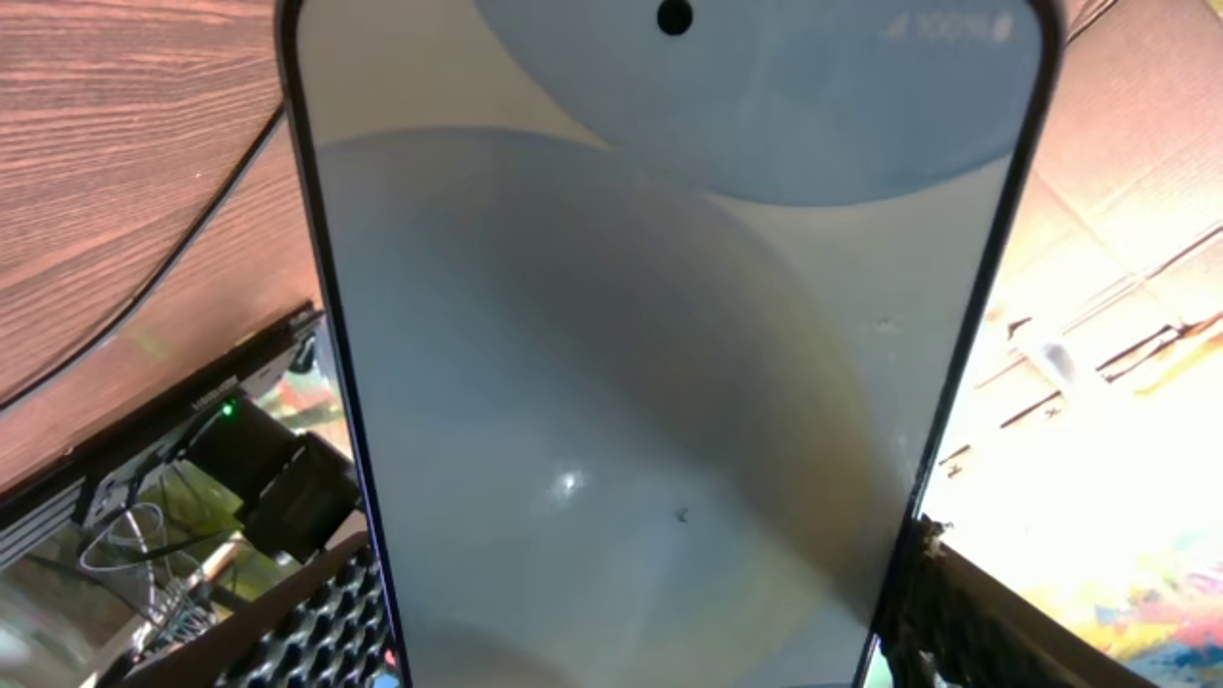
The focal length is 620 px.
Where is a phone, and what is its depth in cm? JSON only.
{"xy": [660, 201], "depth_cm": 6.5}
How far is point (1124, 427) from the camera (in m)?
0.91
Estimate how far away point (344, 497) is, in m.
0.45
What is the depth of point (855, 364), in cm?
7.1
